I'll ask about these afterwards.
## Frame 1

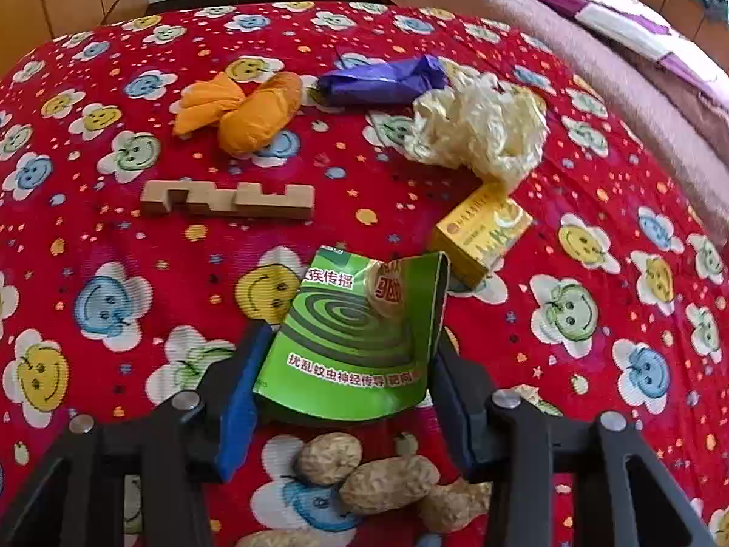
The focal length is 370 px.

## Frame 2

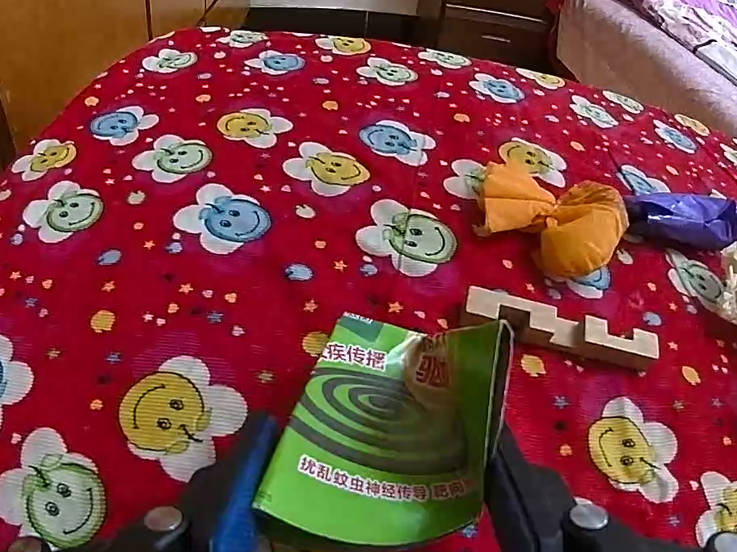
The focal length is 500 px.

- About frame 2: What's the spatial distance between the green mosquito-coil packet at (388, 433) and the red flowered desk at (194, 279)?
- 99 mm.
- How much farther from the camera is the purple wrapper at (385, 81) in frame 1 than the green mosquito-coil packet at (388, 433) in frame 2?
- 89 mm.
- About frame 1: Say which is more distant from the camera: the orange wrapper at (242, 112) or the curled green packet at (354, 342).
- The orange wrapper.
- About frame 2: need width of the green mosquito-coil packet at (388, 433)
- 44 mm.
